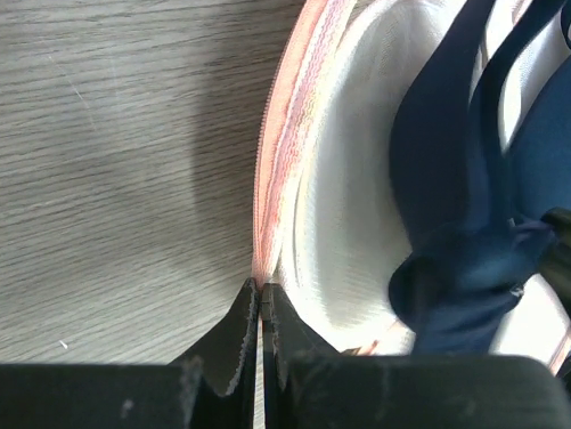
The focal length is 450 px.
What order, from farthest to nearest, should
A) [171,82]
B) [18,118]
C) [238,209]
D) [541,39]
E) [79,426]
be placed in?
1. [541,39]
2. [238,209]
3. [171,82]
4. [18,118]
5. [79,426]

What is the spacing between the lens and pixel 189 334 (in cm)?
18.1

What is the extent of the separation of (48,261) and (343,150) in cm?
11.8

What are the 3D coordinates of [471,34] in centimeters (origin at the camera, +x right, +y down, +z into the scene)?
(7.5, -7.2, 18.4)

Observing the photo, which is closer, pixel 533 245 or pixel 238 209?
pixel 238 209

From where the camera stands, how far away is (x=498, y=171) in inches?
8.87

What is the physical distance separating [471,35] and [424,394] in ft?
0.61

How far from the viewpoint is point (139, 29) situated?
0.14 m

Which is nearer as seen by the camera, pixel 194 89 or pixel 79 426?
pixel 79 426

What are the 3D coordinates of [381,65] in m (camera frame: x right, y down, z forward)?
(0.039, -0.060, 0.184)

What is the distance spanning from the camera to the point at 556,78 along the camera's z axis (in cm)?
23.0

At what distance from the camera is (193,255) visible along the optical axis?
17.2 centimetres

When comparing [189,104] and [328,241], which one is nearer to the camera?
[189,104]

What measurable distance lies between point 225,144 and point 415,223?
93 millimetres

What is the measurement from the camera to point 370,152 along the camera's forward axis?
0.20 metres

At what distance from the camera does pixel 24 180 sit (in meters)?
0.13

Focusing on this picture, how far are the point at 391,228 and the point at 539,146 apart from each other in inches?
3.58

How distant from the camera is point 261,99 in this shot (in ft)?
0.56

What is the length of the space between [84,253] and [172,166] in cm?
4.2

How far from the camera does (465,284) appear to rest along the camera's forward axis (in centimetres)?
19.8

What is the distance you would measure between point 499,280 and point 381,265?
5.2 cm

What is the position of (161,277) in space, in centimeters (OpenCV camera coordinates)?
(-4.7, 2.4, 16.7)

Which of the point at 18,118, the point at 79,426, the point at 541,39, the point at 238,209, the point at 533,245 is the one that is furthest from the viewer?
the point at 541,39
